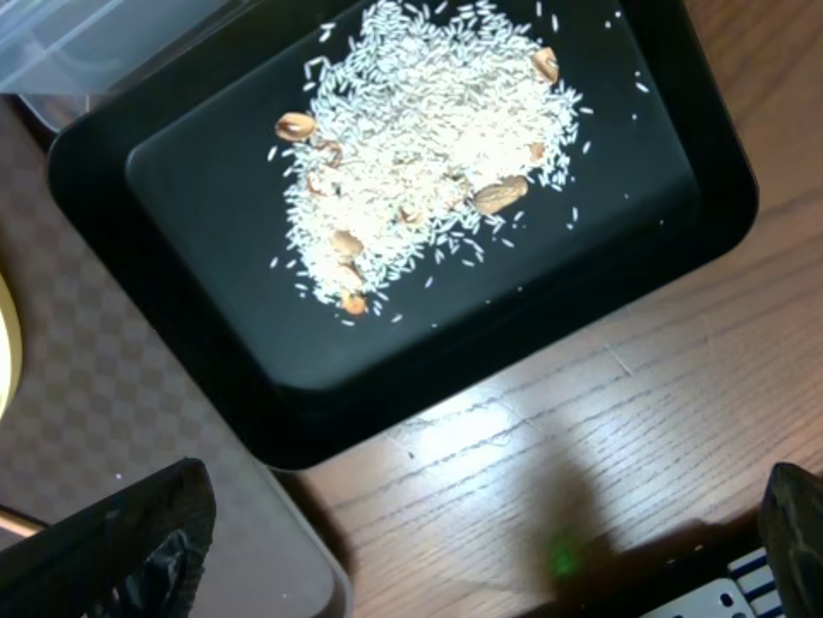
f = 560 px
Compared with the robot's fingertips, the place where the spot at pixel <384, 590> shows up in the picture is lower.
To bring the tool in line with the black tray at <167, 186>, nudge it left.
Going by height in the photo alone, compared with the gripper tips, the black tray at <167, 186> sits higher.
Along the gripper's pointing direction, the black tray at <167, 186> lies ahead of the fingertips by 20.3 centimetres.
